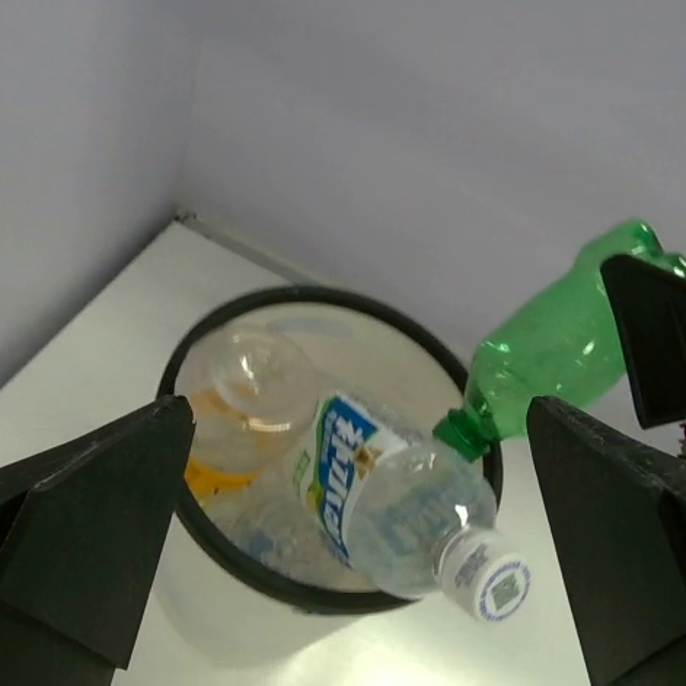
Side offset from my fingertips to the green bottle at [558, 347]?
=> right: 8.8 cm
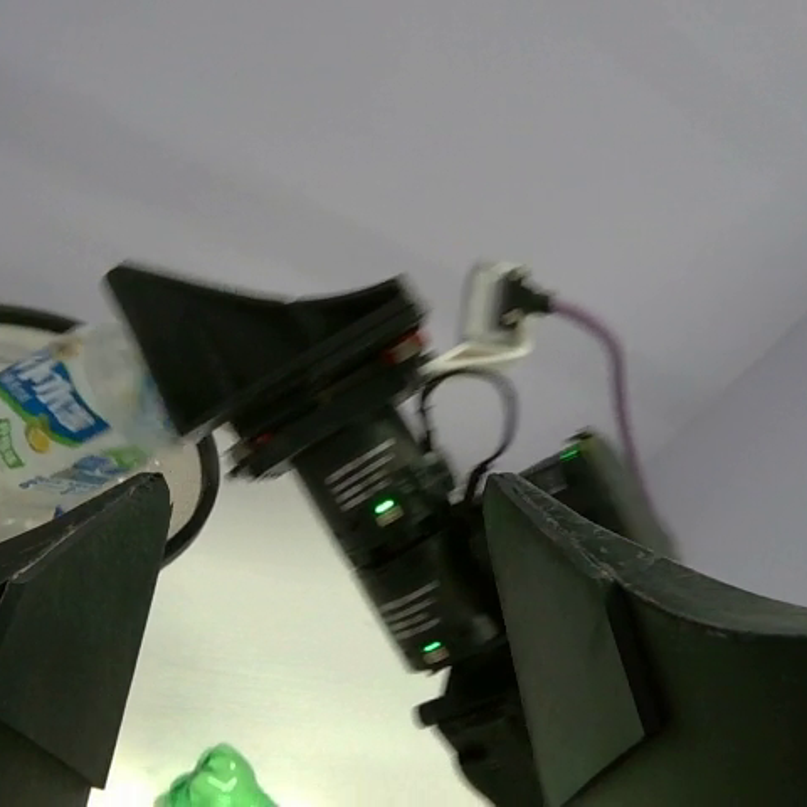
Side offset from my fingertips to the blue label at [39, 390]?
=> left: 13.3 cm
